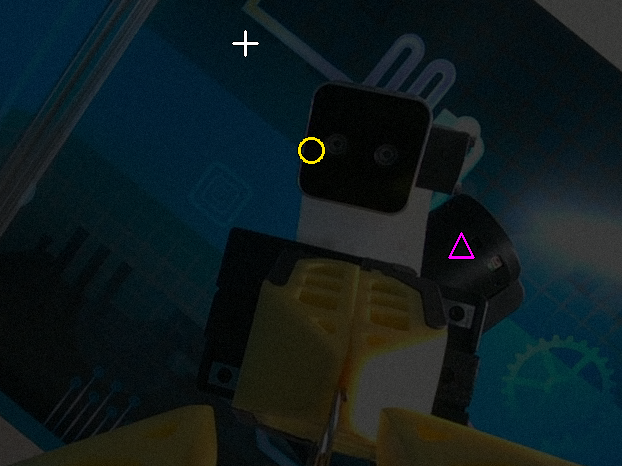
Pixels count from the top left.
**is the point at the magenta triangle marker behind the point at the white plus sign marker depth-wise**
No

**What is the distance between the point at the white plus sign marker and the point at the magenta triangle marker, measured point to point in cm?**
roughly 52.7cm

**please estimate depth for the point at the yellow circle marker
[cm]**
The point at the yellow circle marker sits about 17.7cm away.

